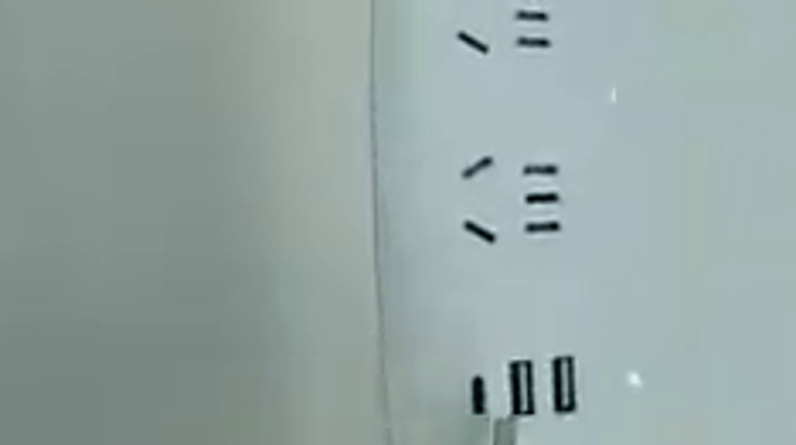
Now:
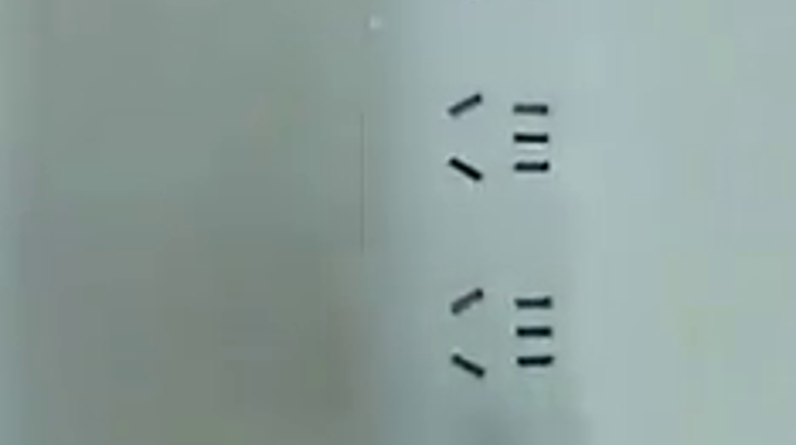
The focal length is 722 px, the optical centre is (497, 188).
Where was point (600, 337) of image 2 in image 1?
[596, 231]
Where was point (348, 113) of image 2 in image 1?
[348, 15]
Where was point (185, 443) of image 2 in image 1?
[181, 359]
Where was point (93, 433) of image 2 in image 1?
[79, 356]
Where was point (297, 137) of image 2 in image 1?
[298, 37]
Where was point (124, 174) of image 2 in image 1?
[116, 78]
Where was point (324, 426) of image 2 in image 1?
[330, 330]
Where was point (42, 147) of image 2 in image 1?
[27, 54]
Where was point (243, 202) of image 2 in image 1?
[242, 101]
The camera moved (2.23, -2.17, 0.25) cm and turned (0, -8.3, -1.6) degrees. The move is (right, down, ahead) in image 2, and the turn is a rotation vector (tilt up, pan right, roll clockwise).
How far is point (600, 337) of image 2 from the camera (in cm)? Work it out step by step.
Match in image 1: (596, 231)
Lens distortion: small
Without the rotation = (596, 231) rotated by (0, 8.3, 1.6) degrees = (704, 237)
Parallax in x = 704 - 600 = 104 px
Pixels from centre = 704 - 497 = 207 px
Depth = (focal length * move right - pixels from centre * move ahead) / parallax = (722 * 2.23 - 207 * 0.25) / 104 = (1610.06 - 51.75) / 104 = 1558.31 / 104 = 15.0 cm
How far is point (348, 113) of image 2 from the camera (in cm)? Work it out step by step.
Match in image 1: (348, 15)
Lens distortion: small
Without the rotation = (348, 15) rotated by (0, 8.3, 1.6) degrees = (459, 16)
Parallax in x = 459 - 348 = 111 px
Pixels from centre = 459 - 497 = -38 px
Depth = (focal length * move right - pixels from centre * move ahead) / parallax = (722 * 2.23 - (-38) * 0.25) / 111 = (1610.06 - (-9.5)) / 111 = 1619.56 / 111 = 14.6 cm
